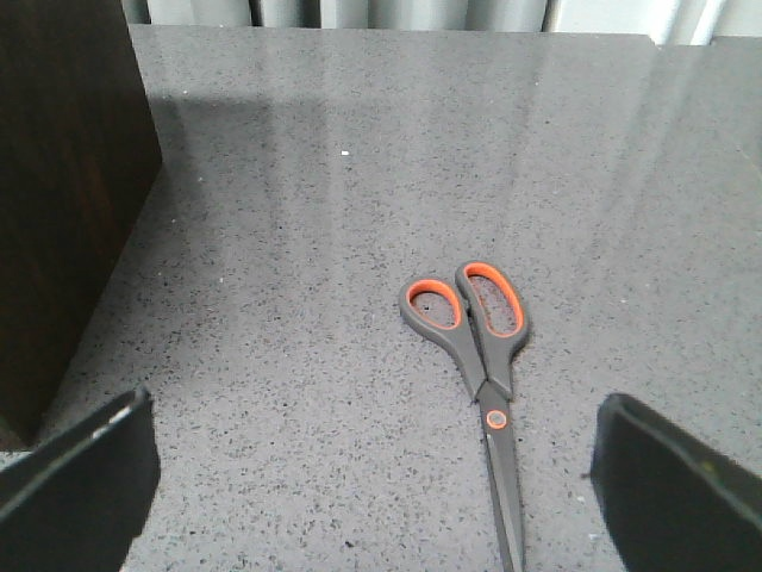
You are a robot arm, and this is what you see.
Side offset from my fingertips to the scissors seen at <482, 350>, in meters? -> 0.059 to the right
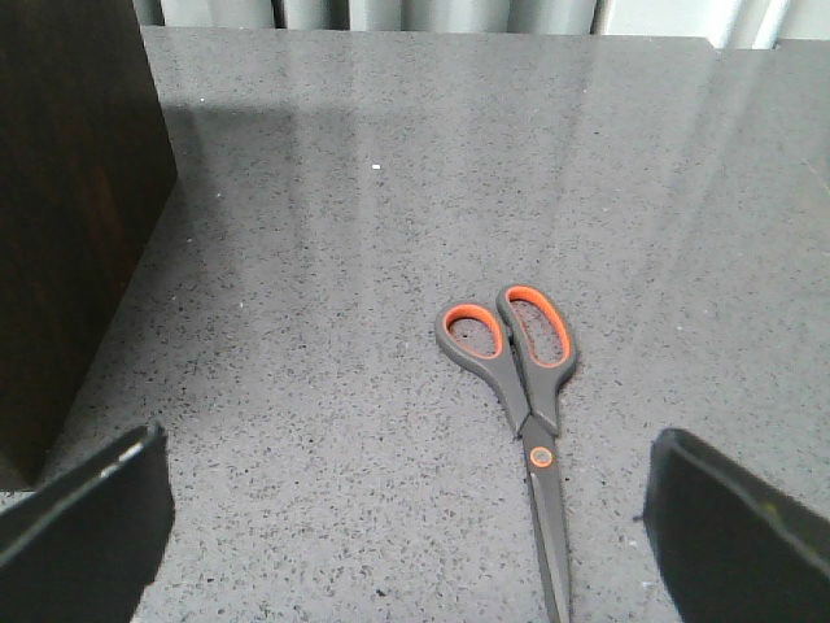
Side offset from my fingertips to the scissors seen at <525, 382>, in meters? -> 0.060 to the right
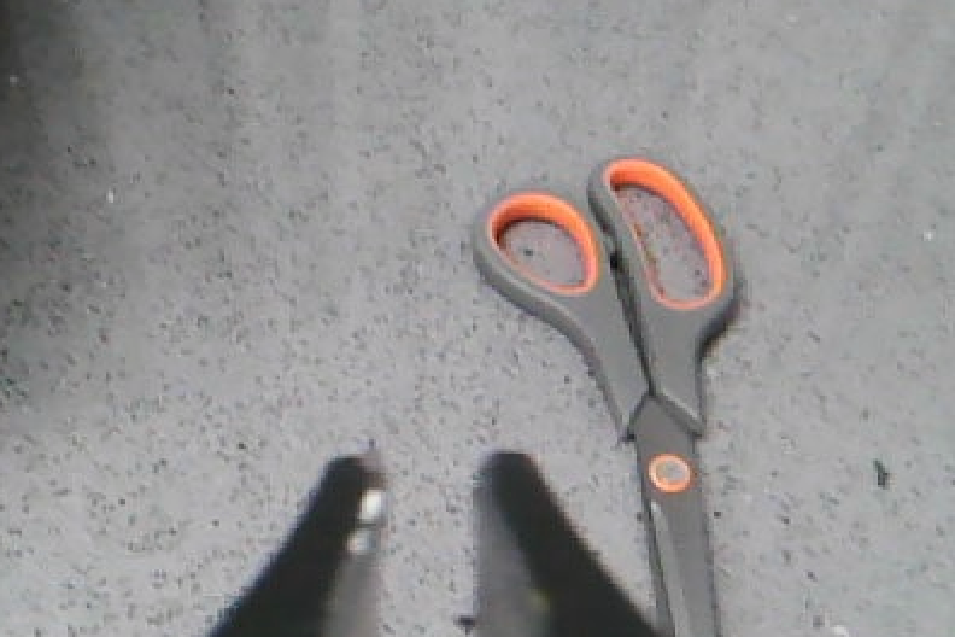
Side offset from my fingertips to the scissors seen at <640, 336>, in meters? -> 0.060 to the right
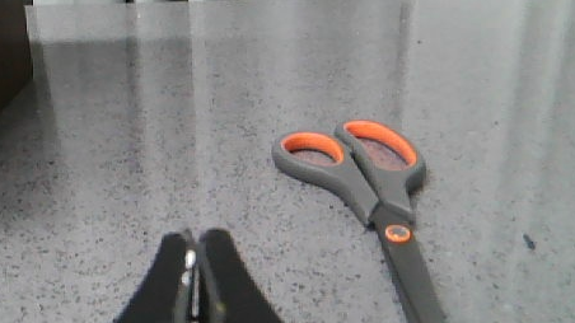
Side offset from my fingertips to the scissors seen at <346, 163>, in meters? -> 0.079 to the right
